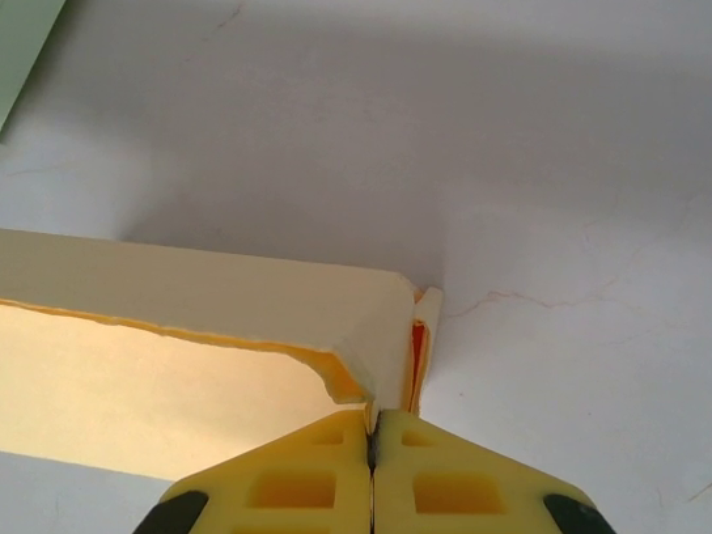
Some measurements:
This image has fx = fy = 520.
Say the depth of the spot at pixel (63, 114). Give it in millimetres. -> About 246 mm.
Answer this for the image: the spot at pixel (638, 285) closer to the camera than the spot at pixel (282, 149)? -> yes
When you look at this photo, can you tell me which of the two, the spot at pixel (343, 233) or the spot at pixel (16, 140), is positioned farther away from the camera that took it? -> I think the spot at pixel (16, 140).
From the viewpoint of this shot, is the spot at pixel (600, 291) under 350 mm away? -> yes
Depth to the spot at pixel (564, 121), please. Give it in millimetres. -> About 192 mm from the camera.
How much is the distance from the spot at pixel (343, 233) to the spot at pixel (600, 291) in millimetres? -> 103 mm
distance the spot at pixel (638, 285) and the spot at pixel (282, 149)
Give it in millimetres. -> About 151 mm apart.
